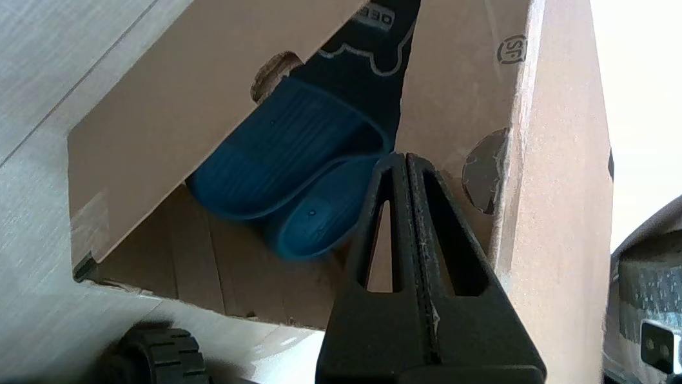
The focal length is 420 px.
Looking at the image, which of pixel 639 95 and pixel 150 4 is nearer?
pixel 150 4

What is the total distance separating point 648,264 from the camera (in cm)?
96.5

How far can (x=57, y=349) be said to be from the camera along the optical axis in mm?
434

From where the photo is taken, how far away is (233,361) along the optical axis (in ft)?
2.033

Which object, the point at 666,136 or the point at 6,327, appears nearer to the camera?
the point at 6,327

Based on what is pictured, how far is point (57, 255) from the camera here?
1.150 ft

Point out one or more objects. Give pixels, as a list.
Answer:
- shoes (303,161)

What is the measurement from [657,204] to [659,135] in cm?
32.0

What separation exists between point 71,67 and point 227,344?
0.435 meters

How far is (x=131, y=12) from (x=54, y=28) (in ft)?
0.133

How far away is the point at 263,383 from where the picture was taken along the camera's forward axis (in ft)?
2.312

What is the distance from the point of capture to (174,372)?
42.8 cm

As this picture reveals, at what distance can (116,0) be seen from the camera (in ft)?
0.788

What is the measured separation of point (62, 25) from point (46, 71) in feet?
0.103

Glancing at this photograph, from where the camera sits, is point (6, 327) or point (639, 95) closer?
point (6, 327)

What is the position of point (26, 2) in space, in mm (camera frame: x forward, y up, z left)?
(225, 98, 163)

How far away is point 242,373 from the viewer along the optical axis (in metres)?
0.649

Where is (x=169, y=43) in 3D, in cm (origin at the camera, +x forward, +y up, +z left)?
(25.6, 8.9, 10.3)
